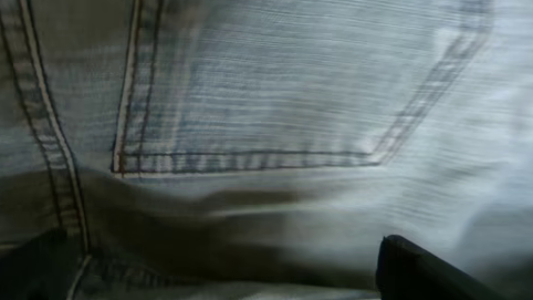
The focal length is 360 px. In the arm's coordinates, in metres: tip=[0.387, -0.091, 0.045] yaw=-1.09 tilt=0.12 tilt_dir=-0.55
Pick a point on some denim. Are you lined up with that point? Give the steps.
Denim: at (239, 96)
Where the gripper would land: (211, 157)
Gap right in the image ≈ 0.011 m
Gap up in the image ≈ 0.025 m
Image right, in the arm's axes = (cos(yaw), sin(yaw)) = (cos(-1.09), sin(-1.09)) = (0.462, -0.887)
Image up, in the arm's axes = (-sin(yaw), cos(yaw)) = (0.887, 0.462)
Move = gap right * image right + gap up * image up = 0.011 * (0.462, -0.887) + 0.025 * (0.887, 0.462) = (0.027, 0.002) m
Target = tip + move = (0.387, -0.091) + (0.027, 0.002) = (0.414, -0.089) m
Length of the move = sqrt(0.027^2 + 0.002^2) = 0.027 m
Lined up (within 0.02 m)? 0.027 >= 0.02, so no
